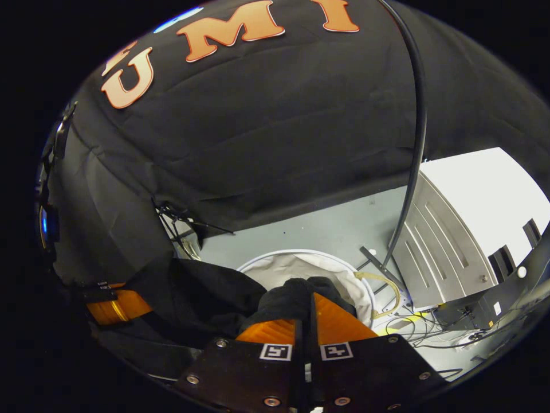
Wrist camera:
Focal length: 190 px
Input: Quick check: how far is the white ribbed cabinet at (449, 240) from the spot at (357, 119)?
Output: 66.4 cm
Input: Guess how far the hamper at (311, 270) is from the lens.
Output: 43.3 cm
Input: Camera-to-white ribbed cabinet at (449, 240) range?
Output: 29.5 cm
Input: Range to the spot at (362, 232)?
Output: 86.2 cm
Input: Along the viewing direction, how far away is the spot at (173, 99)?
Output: 53.4 cm
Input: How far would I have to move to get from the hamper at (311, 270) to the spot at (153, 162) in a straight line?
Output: 91.0 cm
